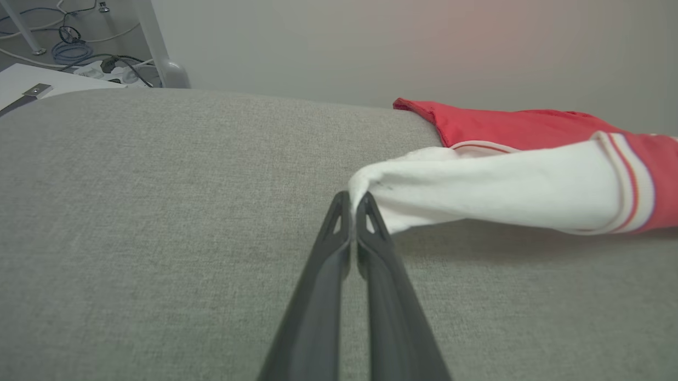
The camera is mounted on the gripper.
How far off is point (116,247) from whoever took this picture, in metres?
0.140 metres

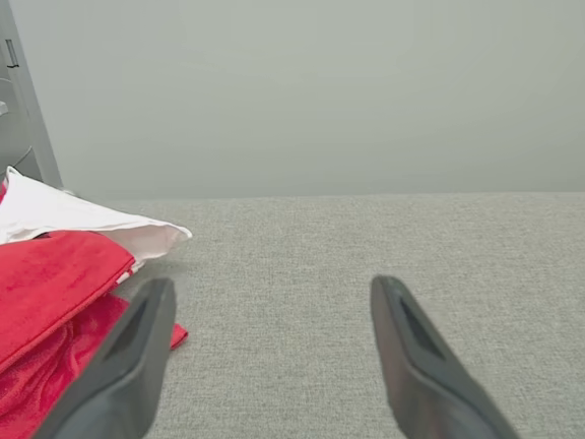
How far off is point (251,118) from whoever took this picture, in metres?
0.662 metres

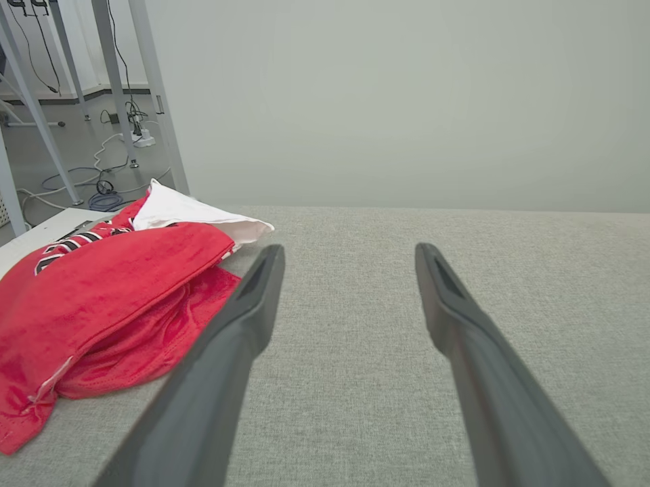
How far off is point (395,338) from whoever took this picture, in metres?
0.263 metres

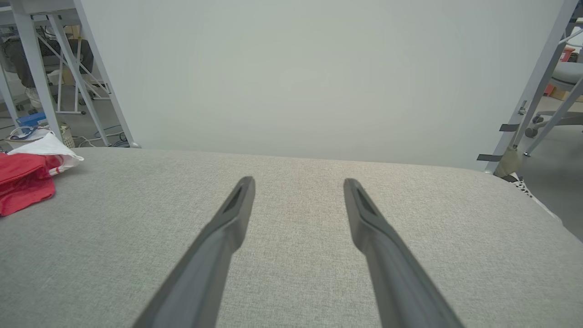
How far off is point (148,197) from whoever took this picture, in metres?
0.339 metres

